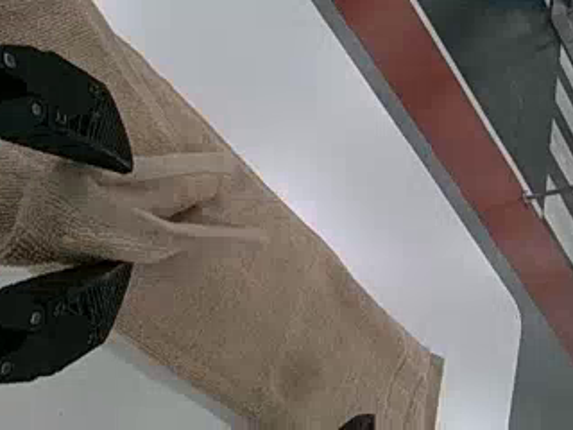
Query: what depth is the banded hem at (414, 377) at
a: 415 mm
b: 191 mm
Result: a
Query: Ranking the spot at pixel (262, 110) and the spot at pixel (199, 242) by distance from the camera, which comes out farther?
a: the spot at pixel (262, 110)
b: the spot at pixel (199, 242)
Result: a
Query: How far back from the lens is the spot at pixel (504, 24)?
a: 3914 mm
b: 1886 mm
Result: a
Query: Is the spot at pixel (199, 140) nearer the camera than the spot at pixel (468, 165), or is it the reverse?
a: the spot at pixel (199, 140)
b: the spot at pixel (468, 165)
Result: a
